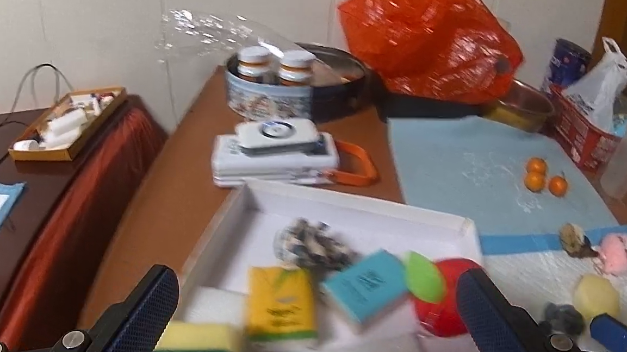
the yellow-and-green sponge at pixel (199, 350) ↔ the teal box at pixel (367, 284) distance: 15 cm
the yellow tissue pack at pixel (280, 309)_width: 6 cm
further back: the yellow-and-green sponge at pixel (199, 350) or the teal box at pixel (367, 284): The teal box
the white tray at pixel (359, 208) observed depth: 35 cm
